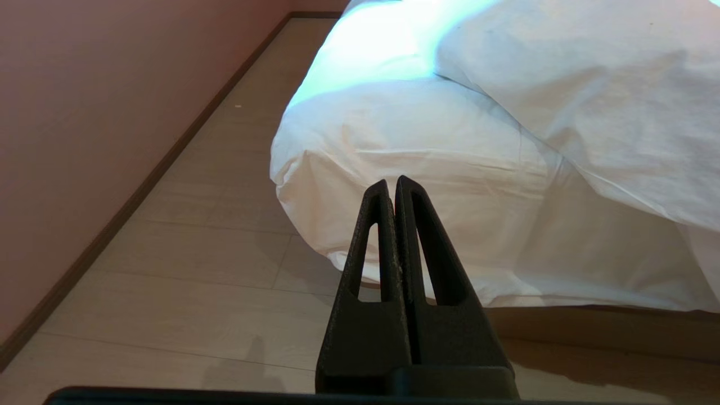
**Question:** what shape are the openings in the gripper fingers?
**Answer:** they're long, narrow slots that taper towards the fingertips.

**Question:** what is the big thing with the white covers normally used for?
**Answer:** it looks like a bed, which is normally used for sleeping or resting.

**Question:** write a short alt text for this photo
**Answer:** a black gripper points towards a room's furnishings, with a pinkish wall off to the left.

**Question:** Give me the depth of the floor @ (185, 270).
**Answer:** About 101.5 cm.

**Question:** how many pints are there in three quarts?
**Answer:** six pints

